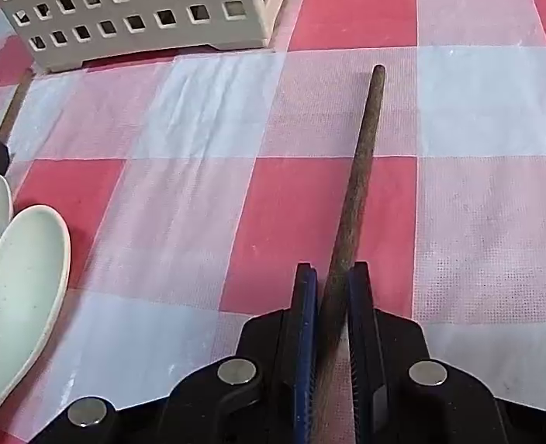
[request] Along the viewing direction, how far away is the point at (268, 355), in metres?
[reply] 0.089 metres
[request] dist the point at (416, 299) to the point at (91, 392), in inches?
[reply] 4.1 inches
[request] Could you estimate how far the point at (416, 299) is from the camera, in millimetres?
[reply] 128 millimetres
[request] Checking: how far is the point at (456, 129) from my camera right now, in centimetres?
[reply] 15.3 centimetres
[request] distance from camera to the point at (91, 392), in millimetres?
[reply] 137 millimetres
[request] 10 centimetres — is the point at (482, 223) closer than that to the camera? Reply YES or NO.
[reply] NO
